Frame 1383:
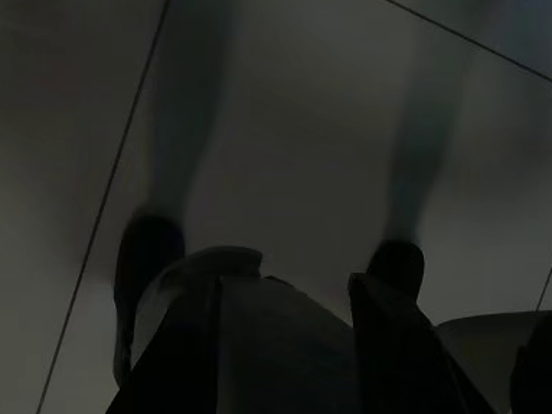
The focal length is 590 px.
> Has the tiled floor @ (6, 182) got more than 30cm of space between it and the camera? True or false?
true
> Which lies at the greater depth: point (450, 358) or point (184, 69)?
Point (184, 69) is further.
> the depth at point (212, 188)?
Depth: 59.6cm.
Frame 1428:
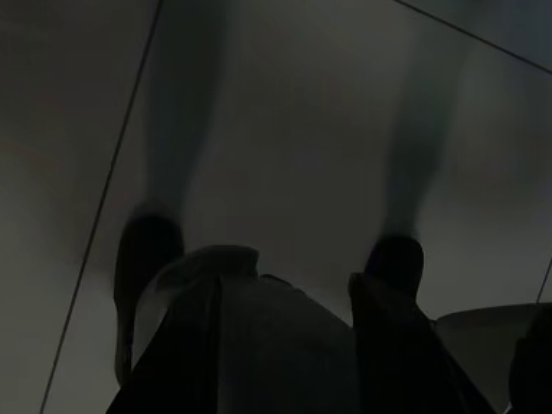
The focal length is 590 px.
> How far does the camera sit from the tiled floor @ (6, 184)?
53.6cm from the camera.
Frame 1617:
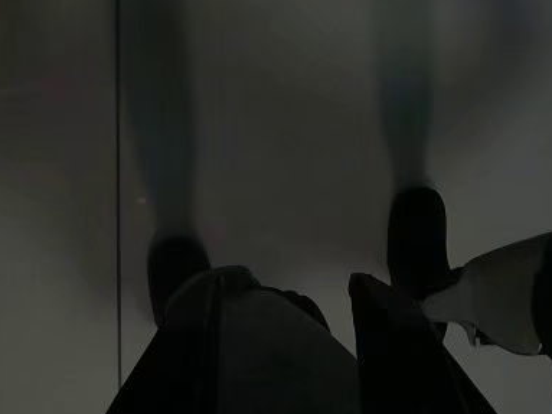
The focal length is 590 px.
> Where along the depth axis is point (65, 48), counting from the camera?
Somewhere near 55.7cm.
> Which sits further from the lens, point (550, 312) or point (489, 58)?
Point (489, 58) is deeper.
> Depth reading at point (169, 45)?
It's about 58.3cm away.
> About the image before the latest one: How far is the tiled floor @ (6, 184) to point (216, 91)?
21.9cm or so.
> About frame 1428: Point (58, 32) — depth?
Looks like 53.9cm.
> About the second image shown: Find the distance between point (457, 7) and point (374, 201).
Straight line: 22.9cm.
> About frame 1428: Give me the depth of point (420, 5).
Roughly 64.4cm.
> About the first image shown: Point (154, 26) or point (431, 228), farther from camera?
Point (431, 228), by depth.
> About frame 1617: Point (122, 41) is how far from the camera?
It's about 57.1cm away.
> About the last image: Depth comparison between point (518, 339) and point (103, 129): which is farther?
Point (103, 129) is more distant.
